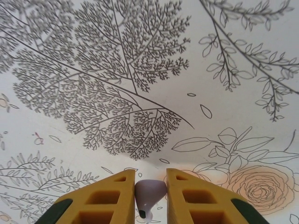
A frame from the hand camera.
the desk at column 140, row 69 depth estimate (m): 0.086
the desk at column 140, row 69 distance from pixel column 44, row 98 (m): 0.057
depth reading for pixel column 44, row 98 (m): 0.100
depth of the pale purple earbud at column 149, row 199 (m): 0.090
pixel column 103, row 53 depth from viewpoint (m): 0.086
